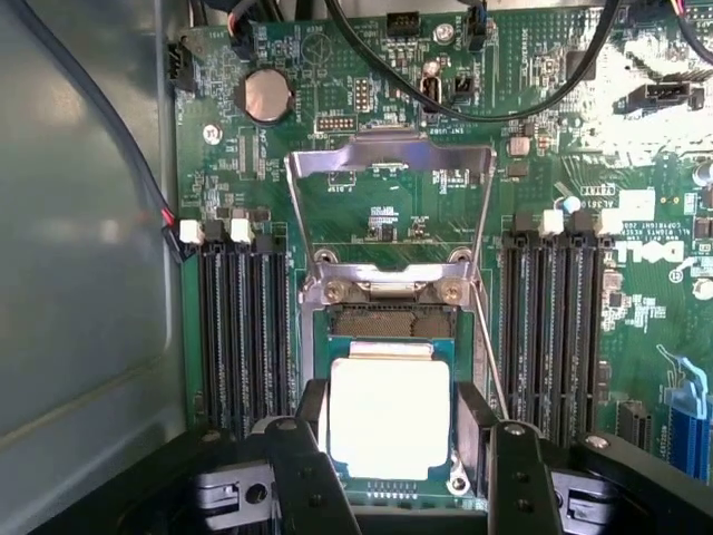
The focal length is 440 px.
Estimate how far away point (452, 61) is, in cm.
17.2
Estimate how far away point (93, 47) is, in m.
0.138
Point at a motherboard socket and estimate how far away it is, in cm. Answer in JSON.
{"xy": [390, 322], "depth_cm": 17.7}
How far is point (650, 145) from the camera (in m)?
0.168
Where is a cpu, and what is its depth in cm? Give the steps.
Location: (390, 421)
Edge pixels: (388, 480), (390, 359)
Size in pixels = sqrt((390 - 388)^2 + (480 - 359)^2) = 121 px
True size ≈ 3.9 cm
Distance = focal length * true size / size in pixels = 440 * 3.9 / 121 = 14.2 cm
